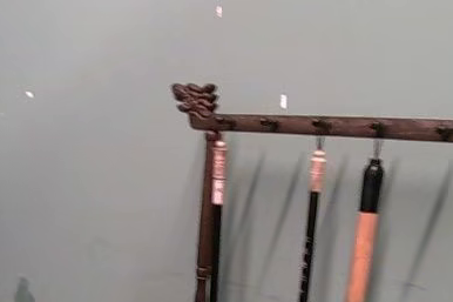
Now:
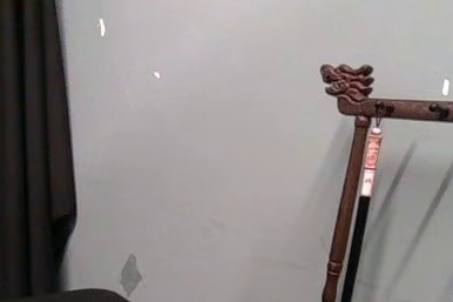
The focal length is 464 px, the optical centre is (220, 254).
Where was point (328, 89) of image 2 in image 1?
[179, 107]
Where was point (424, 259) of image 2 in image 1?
[283, 257]
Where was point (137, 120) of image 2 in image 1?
[15, 140]
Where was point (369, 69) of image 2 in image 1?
[212, 87]
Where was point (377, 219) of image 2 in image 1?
[240, 223]
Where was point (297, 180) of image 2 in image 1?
[169, 192]
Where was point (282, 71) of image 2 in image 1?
[146, 88]
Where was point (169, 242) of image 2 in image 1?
[58, 262]
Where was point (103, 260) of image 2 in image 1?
out of view
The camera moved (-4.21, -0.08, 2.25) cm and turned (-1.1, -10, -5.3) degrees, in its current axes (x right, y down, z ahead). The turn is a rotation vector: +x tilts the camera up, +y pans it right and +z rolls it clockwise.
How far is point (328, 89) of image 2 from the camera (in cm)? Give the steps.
In image 1: (179, 107)
Lens distortion: small
Corrected for the turn = (179, 107) rotated by (1.1, 10, 5.3) degrees = (274, 97)
Parallax in x = 274 - 328 = -54 px
Pixels from centre = 274 - 220 = 54 px
Depth = (focal length × move right - pixels from centre × move ahead) / parallax = (464 × (-4.21) - 54 × 2.25) / (-54) = (-1953.44 - 121.5) / (-54) = -2074.94 / (-54) = 38.4 cm
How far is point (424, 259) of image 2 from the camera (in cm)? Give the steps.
In image 1: (283, 257)
Lens distortion: small
Corrected for the turn = (283, 257) rotated by (1.1, 10, 5.3) degrees = (368, 258)
Parallax in x = 368 - 424 = -56 px
Pixels from centre = 368 - 220 = 148 px
Depth = (focal length × move right - pixels from centre × move ahead) / parallax = (464 × (-4.21) - 148 × 2.25) / (-56) = (-1953.44 - 333) / (-56) = -2286.44 / (-56) = 40.8 cm
